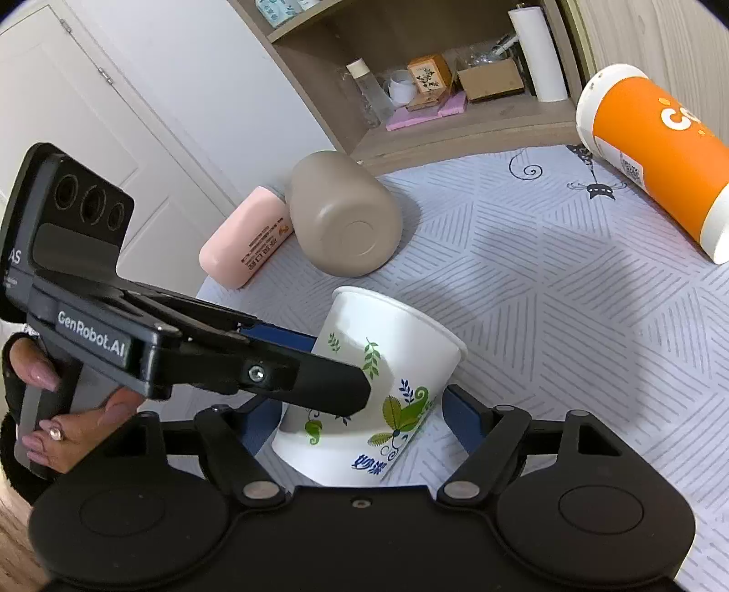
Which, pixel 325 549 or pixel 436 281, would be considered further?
pixel 436 281

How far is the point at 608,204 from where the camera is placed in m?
0.176

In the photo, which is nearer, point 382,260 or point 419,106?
point 382,260

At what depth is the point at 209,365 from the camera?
88 mm

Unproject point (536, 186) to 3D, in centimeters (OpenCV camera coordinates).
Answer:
(13.6, -10.1, 22.2)

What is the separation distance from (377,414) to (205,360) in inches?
2.82

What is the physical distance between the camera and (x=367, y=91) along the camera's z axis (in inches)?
24.87

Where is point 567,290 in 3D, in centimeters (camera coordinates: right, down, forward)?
(11.6, -1.4, 16.4)

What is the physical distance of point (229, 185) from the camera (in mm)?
1336

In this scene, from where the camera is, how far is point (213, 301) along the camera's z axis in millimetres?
358

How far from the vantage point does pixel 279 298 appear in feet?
0.965

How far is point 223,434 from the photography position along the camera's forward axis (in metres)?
0.079

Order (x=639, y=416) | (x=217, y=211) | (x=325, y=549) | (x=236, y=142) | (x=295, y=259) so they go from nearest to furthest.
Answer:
(x=325, y=549)
(x=639, y=416)
(x=295, y=259)
(x=236, y=142)
(x=217, y=211)

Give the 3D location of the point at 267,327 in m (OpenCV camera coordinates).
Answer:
(-0.050, 0.006, 0.178)

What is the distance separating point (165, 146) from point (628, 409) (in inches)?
59.39

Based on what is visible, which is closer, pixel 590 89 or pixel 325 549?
pixel 325 549

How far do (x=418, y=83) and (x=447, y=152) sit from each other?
0.238 m

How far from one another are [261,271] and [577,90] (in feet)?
1.773

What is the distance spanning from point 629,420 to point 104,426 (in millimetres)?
248

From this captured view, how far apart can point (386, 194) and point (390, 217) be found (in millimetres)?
16

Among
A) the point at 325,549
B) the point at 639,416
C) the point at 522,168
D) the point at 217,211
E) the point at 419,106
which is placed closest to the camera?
the point at 325,549

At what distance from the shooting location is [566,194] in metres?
0.201

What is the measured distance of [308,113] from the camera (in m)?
0.958
